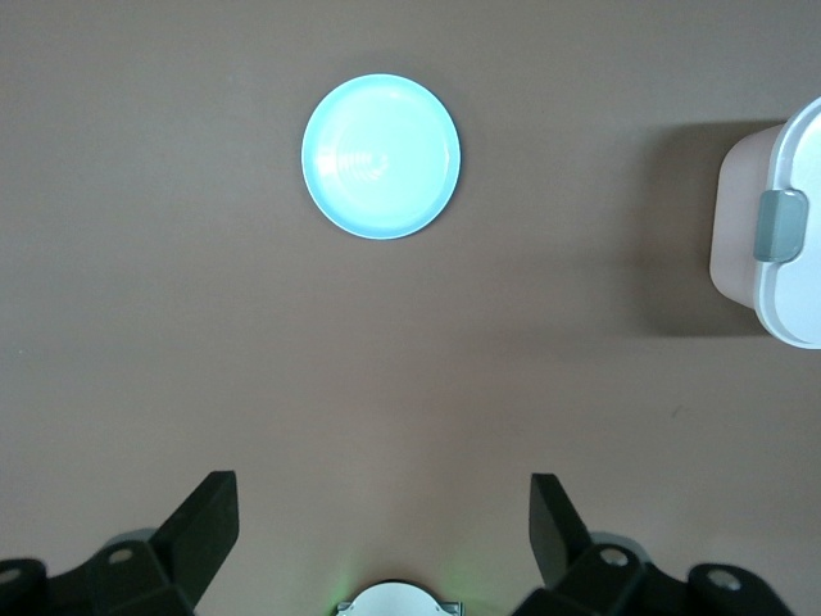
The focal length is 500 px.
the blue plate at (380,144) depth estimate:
58.3 centimeters
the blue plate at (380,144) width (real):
18.5 centimeters
